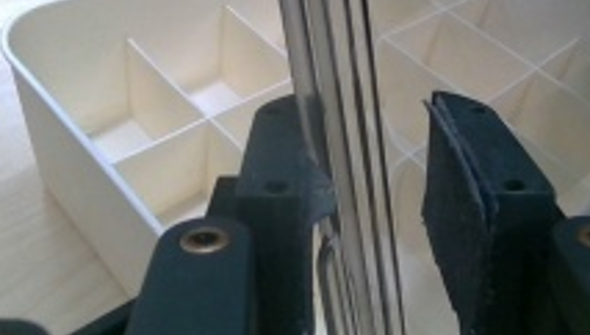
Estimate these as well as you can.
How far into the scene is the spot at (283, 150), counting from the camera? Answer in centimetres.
8.8cm
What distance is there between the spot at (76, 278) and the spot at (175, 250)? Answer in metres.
0.193m
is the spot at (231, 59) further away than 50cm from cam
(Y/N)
N
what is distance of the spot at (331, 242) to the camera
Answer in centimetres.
8.8cm
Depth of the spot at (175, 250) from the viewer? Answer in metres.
0.071m
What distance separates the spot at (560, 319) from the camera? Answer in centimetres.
7.2cm
